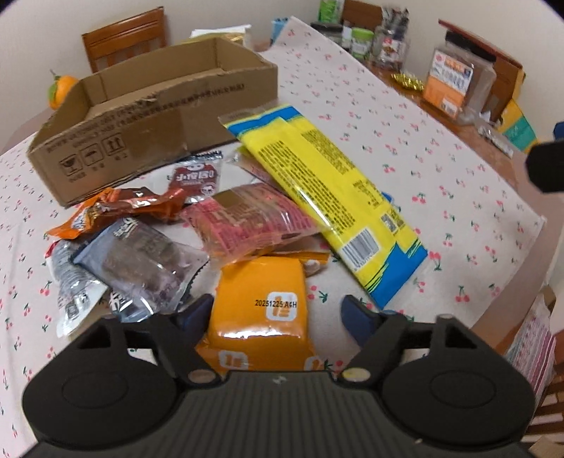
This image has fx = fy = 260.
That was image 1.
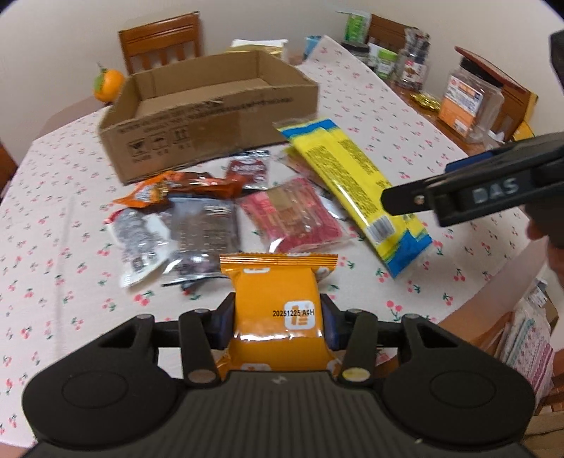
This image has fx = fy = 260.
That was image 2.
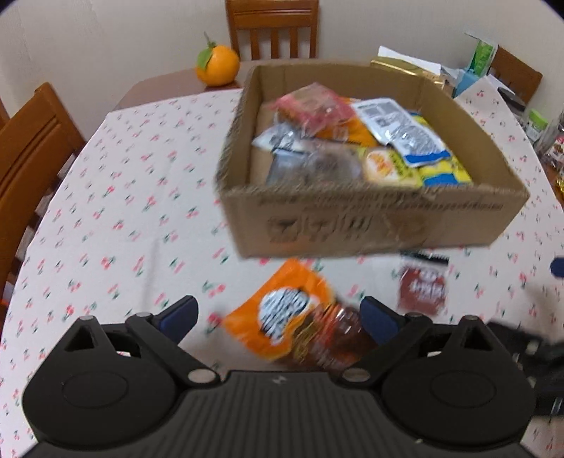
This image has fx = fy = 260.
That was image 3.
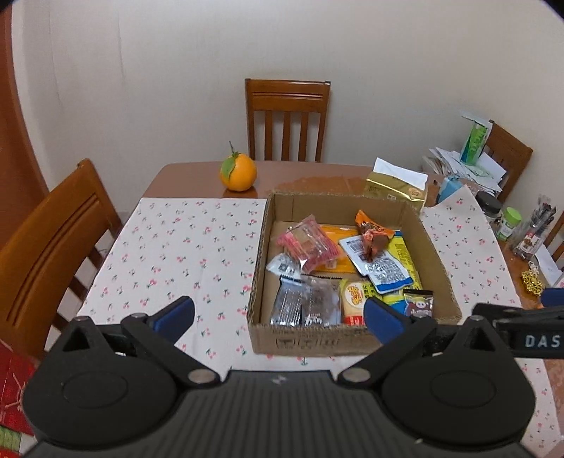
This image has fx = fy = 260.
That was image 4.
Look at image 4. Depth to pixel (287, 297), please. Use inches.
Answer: 12.9 in.
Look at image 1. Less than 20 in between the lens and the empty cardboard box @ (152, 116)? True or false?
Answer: True.
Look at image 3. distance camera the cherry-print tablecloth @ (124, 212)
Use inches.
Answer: 9.6 in.
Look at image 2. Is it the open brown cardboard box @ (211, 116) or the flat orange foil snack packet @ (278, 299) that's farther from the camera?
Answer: The open brown cardboard box.
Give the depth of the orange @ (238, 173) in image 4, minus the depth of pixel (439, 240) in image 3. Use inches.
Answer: 12.9 in.
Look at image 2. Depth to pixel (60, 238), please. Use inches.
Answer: 8.6 in.
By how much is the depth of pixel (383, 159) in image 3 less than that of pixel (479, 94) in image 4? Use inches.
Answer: 30.2 in.
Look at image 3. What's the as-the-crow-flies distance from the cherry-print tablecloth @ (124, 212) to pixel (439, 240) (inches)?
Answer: 12.1 in.
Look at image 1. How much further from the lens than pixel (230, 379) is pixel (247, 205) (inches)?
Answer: 4.2 in.
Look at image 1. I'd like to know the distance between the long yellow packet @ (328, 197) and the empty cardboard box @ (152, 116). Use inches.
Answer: 6.4 in.
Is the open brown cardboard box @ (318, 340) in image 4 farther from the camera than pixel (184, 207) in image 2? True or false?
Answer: True.
